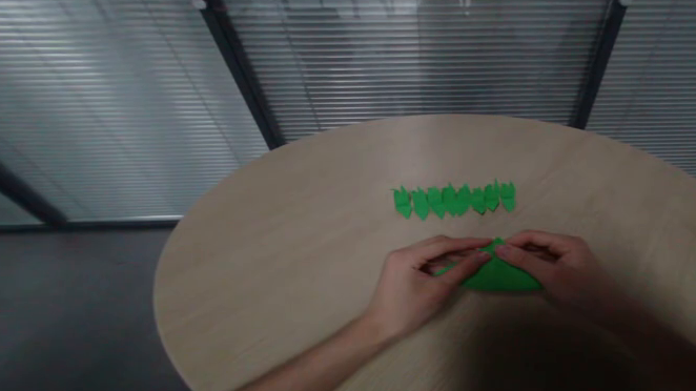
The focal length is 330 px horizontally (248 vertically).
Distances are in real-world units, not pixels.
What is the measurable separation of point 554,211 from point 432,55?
180.7 centimetres

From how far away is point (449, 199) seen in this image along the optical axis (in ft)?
1.632

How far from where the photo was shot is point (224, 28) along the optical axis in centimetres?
101.5

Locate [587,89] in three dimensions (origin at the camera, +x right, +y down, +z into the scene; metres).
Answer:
(0.761, -0.457, 0.873)

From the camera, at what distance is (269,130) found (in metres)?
1.267

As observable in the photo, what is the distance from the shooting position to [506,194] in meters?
0.481

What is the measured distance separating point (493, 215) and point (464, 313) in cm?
20.3

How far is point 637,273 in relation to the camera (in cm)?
32.7

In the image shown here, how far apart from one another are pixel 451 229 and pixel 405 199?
0.099 meters

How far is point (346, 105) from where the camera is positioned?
174.3 centimetres

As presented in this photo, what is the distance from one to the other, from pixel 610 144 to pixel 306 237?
0.663m

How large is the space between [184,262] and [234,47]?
2.997 feet

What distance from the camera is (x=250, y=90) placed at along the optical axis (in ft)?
3.794

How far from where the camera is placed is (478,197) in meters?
0.488

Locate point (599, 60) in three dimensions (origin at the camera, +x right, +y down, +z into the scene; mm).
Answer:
(754, -555, 806)

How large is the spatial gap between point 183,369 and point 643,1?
1.338m

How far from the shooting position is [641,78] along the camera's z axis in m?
0.825

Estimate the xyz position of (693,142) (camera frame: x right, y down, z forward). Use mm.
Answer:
(1337, -271, 959)
